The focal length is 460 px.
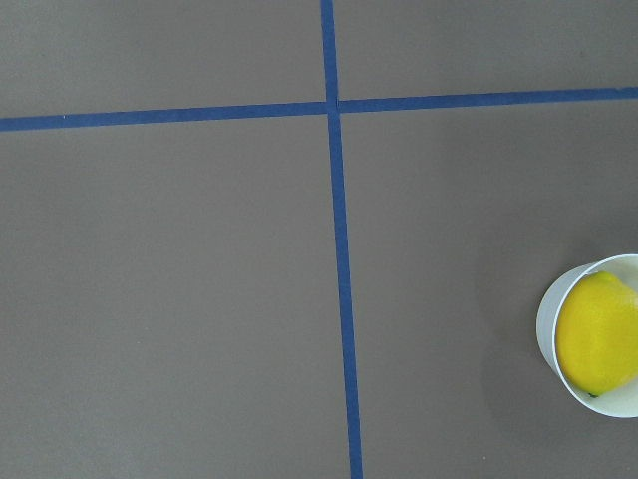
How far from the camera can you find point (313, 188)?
36.6cm

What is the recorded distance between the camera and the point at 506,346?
1.244 ft

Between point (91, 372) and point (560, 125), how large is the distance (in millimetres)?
422

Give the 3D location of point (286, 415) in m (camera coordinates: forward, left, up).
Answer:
(0.371, 0.026, -0.138)

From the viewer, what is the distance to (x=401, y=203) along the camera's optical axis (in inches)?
14.57

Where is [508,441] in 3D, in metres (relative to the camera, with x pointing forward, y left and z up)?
(0.382, -0.156, -0.164)

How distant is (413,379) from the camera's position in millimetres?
376

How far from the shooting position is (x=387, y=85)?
366mm

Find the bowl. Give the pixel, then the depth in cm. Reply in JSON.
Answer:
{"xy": [547, 330], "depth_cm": 35.4}

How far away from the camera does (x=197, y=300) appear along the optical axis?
36.3 cm

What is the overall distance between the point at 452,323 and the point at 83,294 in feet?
0.96

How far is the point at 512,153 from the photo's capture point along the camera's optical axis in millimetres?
374

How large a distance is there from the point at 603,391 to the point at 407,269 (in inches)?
6.74

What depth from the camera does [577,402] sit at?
0.38 metres

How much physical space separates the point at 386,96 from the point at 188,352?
25.5 centimetres
